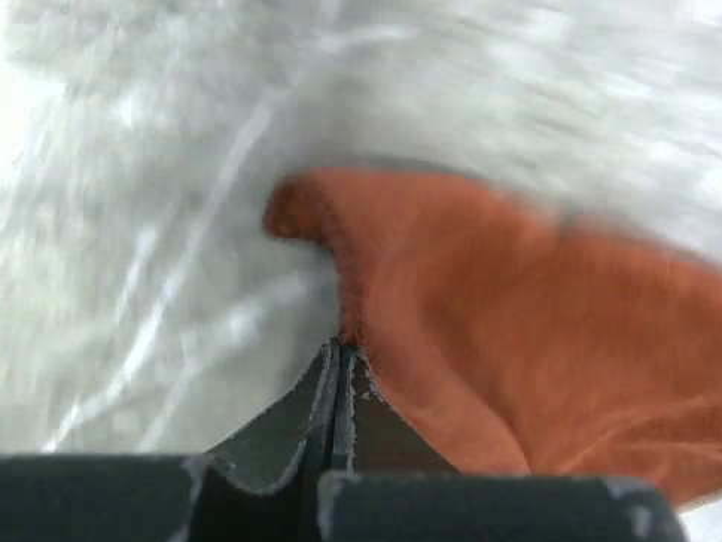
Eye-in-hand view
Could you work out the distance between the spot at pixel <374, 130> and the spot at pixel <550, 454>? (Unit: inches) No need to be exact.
7in
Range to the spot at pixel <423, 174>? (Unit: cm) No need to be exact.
20cm
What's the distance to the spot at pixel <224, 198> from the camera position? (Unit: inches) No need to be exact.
7in
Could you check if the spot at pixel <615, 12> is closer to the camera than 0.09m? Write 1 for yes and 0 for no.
0
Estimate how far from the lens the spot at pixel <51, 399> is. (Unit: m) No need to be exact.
0.19m
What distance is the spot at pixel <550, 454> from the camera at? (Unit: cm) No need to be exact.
26cm
